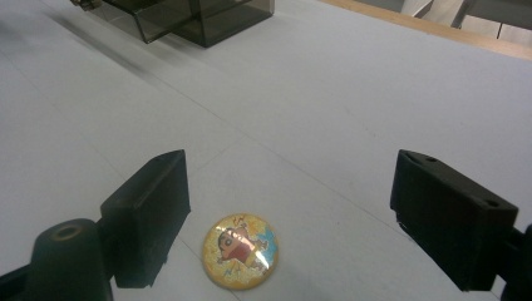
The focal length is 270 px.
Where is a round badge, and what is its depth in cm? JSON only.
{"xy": [241, 253], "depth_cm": 15.5}
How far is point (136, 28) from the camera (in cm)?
26.4
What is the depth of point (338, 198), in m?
0.19
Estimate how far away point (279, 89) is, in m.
0.27
